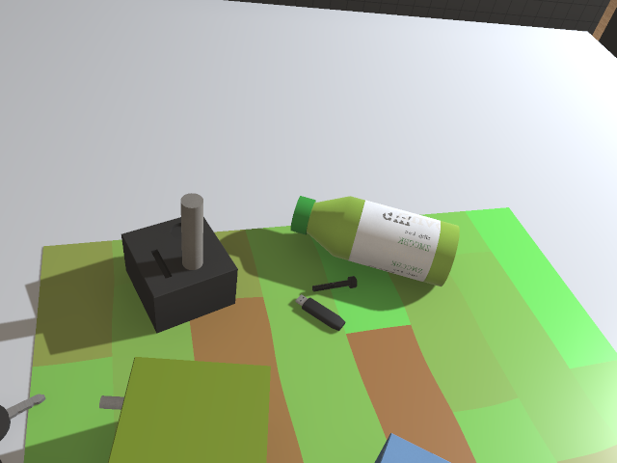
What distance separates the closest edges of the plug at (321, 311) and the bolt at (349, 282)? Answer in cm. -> 0.7 cm
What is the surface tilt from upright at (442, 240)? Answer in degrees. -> 67 deg
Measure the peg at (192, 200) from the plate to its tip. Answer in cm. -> 5.8 cm
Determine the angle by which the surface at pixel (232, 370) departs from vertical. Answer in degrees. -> 90 deg
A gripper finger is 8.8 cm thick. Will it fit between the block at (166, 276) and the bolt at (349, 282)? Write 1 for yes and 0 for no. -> 0
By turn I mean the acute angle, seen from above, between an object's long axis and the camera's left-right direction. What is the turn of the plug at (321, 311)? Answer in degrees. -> 35 deg
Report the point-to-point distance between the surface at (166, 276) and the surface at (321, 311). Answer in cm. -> 11.6 cm
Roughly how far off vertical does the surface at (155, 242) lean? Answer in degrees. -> 90 deg
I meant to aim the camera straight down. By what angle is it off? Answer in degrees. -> 46 deg
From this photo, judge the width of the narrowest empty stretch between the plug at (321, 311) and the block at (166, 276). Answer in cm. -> 4.5 cm
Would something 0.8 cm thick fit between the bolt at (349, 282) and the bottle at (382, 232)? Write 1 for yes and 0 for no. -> 1
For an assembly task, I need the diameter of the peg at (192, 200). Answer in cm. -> 1.4 cm
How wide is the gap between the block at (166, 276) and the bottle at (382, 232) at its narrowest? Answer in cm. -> 6.5 cm
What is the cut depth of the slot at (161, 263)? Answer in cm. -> 0.5 cm
